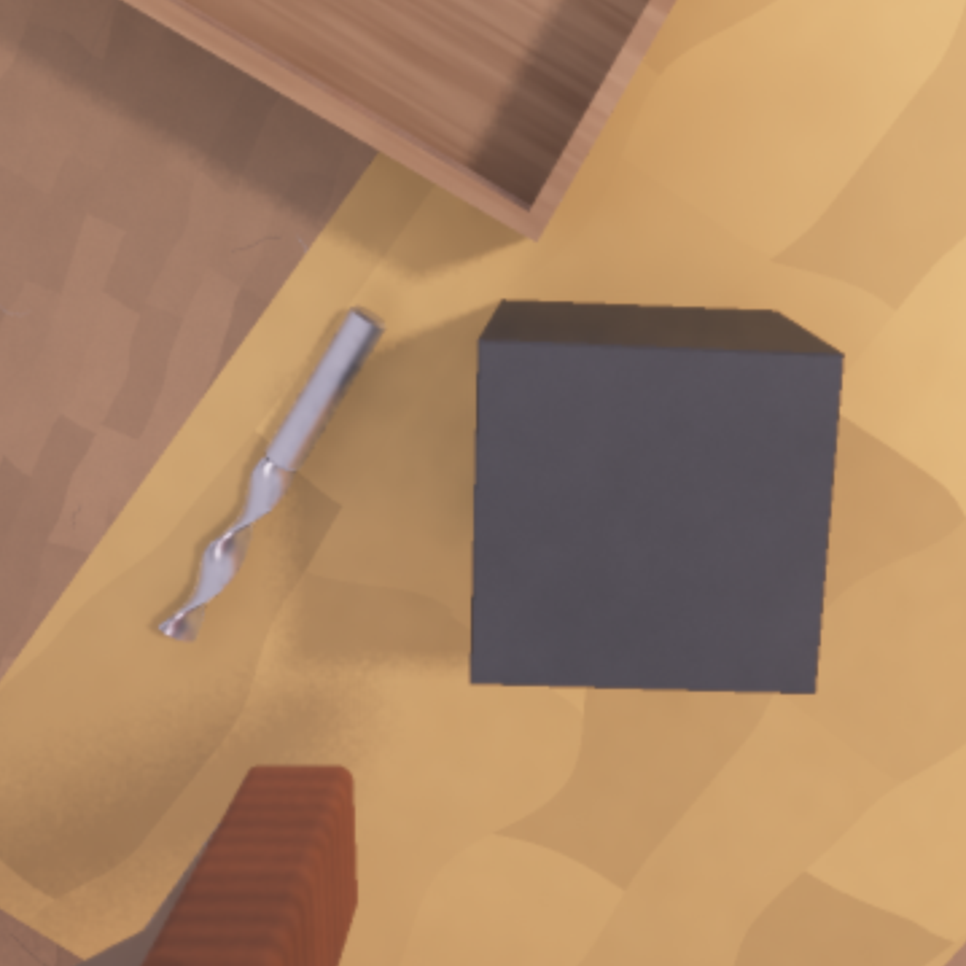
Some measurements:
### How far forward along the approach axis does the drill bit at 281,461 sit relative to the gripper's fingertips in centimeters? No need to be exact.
Approx. 12 cm.

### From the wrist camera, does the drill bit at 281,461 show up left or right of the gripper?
Left, as far as I can tell.

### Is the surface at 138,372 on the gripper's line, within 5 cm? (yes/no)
No

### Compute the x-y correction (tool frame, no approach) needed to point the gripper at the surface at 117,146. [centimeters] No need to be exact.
You'd go 10 cm left and 7 cm up.

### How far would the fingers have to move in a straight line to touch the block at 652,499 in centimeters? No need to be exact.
approx 7 cm

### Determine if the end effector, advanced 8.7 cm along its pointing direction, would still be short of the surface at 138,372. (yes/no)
Yes

